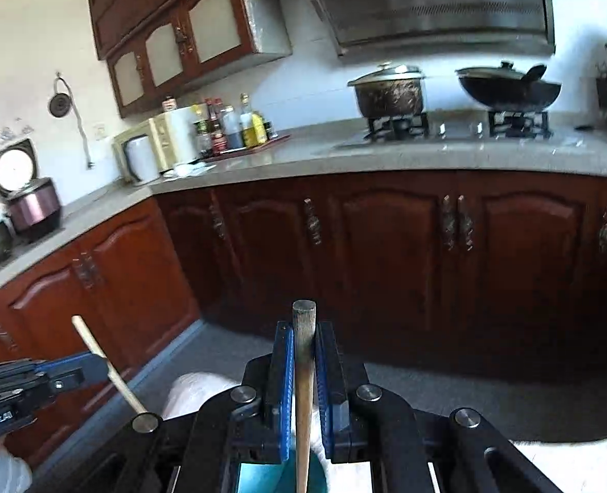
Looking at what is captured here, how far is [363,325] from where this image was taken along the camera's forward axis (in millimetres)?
1086

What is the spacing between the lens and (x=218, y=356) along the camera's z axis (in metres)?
1.362

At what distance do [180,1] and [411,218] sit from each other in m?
1.358

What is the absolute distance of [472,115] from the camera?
98.9cm

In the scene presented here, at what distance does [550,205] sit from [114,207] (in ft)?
4.861

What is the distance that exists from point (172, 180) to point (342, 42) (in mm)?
888

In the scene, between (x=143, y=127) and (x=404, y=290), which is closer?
(x=404, y=290)

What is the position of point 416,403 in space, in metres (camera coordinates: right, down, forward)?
(0.393, 0.541, 0.953)

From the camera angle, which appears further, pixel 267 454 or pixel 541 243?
pixel 541 243

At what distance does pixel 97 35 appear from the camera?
50.28 inches

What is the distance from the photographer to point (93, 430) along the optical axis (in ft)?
3.270

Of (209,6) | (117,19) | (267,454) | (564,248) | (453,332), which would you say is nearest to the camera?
(267,454)

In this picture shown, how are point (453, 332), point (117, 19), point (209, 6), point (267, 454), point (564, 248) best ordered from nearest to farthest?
1. point (267, 454)
2. point (564, 248)
3. point (453, 332)
4. point (209, 6)
5. point (117, 19)

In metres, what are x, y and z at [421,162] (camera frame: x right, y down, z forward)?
(0.286, -0.203, 0.714)

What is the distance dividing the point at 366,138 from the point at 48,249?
1185mm

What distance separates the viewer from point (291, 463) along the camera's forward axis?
0.962ft

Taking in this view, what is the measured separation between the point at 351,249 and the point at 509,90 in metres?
0.665

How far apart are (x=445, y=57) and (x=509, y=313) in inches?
37.51

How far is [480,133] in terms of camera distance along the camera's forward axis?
733mm

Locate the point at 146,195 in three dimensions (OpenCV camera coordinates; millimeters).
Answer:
(-686, -225, 1259)

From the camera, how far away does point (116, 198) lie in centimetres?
121.3

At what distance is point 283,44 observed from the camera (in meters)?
1.194

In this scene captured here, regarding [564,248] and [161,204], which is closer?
[564,248]
